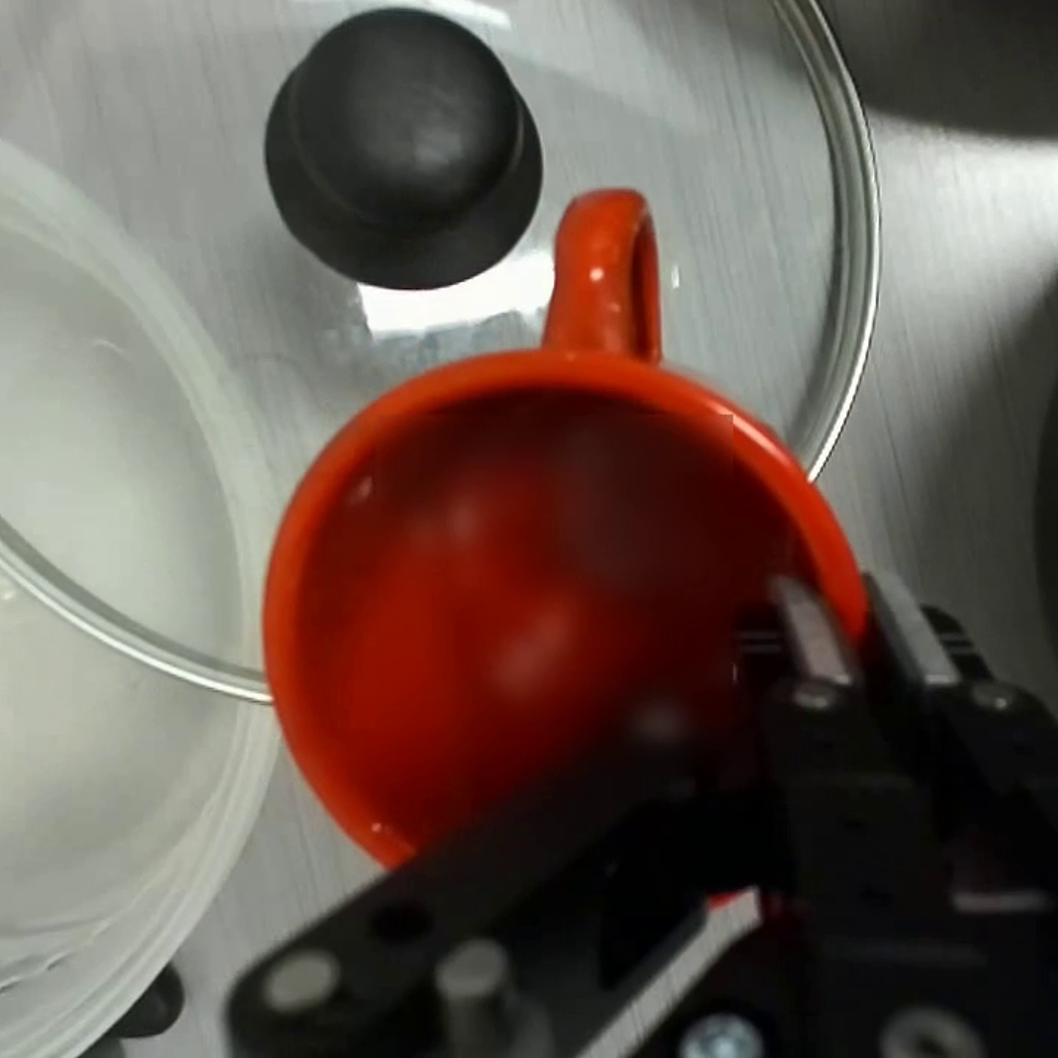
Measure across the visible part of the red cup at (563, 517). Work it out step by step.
True span ~ 8.5 cm
Opposite edges: (274, 694), (739, 410)
Span in the image = sqrt((739 - 274)**2 + (694 - 410)**2) = 545 px
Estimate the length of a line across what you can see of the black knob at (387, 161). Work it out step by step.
True span ~ 6.0 cm
Opposite edges: (284, 222), (515, 87)
Span in the image = sqrt((515 - 284)**2 + (222 - 87)**2) = 268 px
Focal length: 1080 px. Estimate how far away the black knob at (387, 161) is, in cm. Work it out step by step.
Distance from the camera = focal length * true span / span in the image = 1080 * 6.0 / 268 = 24.2 cm
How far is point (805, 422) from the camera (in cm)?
30.4
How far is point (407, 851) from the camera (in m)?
0.175
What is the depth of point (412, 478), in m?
0.190
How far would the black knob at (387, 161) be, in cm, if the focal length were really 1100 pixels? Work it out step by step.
Distance from the camera = focal length * true span / span in the image = 1100 * 6.0 / 268 = 24.6 cm
